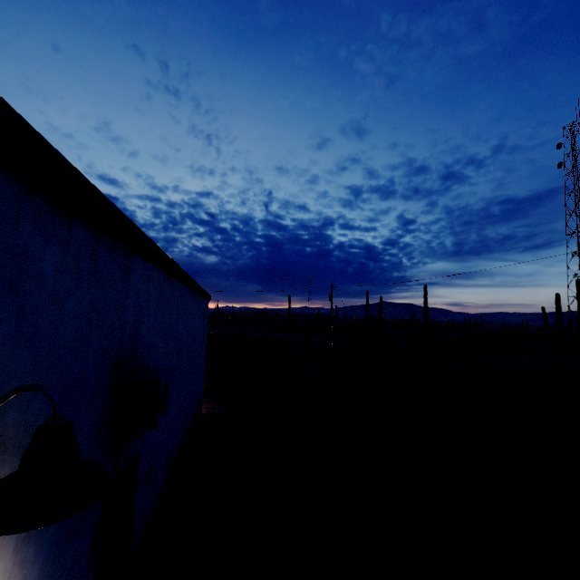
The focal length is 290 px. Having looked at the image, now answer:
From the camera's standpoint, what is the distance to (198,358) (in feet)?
33.9

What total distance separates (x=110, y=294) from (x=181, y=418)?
5648 millimetres

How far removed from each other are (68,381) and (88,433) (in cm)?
68

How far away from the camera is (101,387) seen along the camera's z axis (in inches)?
110

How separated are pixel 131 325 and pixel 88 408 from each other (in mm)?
1142

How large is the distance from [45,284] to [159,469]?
4791 millimetres

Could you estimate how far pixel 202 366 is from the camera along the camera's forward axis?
38.3 ft

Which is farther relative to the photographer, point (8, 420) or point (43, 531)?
point (43, 531)

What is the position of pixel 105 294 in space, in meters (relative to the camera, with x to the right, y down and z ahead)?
(-1.76, 0.05, 2.77)

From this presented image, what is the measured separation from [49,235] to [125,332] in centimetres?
167

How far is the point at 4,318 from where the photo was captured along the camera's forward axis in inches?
62.2

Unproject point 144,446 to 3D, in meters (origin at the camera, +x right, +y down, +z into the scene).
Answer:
(-2.16, 2.32, 4.30)

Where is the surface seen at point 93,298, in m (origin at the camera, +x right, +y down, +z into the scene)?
(-1.72, 0.08, 2.54)

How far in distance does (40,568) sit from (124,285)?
7.60 ft

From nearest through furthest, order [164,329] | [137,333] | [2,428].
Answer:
1. [2,428]
2. [137,333]
3. [164,329]

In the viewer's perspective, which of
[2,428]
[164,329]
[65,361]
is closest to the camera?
[2,428]

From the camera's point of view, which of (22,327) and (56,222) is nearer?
(22,327)

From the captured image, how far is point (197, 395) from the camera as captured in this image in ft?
34.1

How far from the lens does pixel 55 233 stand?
1974 mm

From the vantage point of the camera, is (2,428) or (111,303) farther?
(111,303)

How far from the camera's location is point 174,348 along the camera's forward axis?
238 inches

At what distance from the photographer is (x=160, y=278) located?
4.70 metres

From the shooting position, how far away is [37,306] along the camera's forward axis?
1833 millimetres
